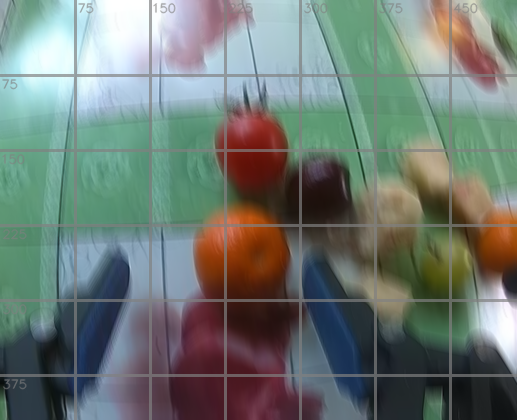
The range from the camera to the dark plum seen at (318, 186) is 13.5 centimeters.
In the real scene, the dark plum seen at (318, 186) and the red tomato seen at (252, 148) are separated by 3.0 centimeters, point to point.
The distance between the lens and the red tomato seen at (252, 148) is 13.1 centimeters.
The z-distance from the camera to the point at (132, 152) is 14.8 centimeters.
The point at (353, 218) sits 14.2 centimeters from the camera.
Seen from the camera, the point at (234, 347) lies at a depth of 13.2 centimeters.
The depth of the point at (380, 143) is 17.0 centimeters.
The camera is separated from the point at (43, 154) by 14.0 centimeters.
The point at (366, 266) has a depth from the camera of 15.1 centimeters.
